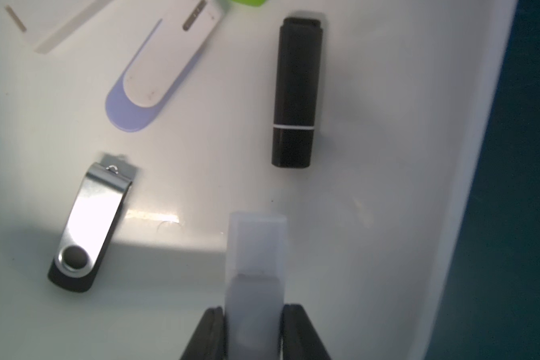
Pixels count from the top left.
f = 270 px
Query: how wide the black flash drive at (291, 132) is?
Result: About 19 mm.
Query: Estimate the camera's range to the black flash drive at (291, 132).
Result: About 125 mm.
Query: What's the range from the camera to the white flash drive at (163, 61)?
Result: About 113 mm.
